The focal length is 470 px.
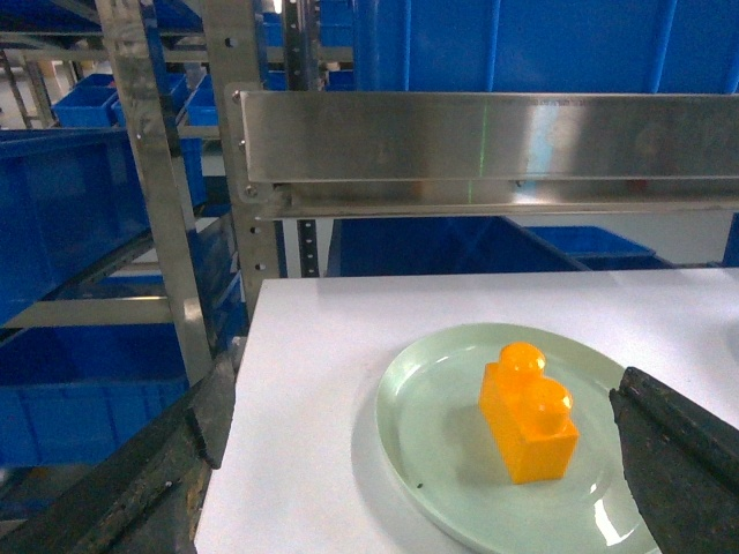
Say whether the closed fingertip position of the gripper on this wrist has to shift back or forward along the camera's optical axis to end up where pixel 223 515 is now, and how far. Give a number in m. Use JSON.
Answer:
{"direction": "forward", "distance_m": 0.154}

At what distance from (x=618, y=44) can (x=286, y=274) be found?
417 mm

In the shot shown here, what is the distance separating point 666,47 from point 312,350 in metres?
0.365

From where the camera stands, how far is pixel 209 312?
1.962 feet

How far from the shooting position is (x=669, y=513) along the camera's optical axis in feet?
0.283

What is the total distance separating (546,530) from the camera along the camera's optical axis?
0.244m

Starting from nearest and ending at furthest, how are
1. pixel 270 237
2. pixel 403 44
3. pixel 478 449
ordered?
pixel 478 449 → pixel 403 44 → pixel 270 237

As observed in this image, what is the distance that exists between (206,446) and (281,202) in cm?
35.1

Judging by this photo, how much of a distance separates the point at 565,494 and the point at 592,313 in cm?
20.8

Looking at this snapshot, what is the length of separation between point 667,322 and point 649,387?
38.2cm

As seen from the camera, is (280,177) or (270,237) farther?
(270,237)

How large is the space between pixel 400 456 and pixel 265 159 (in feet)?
0.809

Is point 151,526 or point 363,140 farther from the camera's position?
point 363,140

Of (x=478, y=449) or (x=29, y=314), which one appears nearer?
(x=478, y=449)

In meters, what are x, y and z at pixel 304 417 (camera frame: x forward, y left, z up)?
(0.312, 0.050, -0.086)

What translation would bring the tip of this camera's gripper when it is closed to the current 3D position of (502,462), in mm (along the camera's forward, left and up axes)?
(181, -65, -82)

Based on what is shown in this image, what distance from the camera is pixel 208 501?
0.834 feet

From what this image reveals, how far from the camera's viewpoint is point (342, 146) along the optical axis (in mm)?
372

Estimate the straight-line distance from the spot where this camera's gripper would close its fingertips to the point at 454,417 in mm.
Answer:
221

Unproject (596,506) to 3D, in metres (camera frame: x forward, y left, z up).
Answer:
(0.257, -0.119, -0.120)

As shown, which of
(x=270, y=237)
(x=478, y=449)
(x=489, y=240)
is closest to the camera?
(x=478, y=449)

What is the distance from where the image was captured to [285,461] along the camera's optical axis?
282 millimetres

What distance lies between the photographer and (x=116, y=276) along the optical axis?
0.704m

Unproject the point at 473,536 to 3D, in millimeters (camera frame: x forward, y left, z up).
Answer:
(240, -48, -127)

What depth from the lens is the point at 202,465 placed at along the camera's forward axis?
87 mm

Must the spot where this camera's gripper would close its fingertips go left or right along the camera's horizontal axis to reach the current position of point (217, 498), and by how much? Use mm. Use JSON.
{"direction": "left", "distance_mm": 99}

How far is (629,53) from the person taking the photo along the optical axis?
14.33 inches
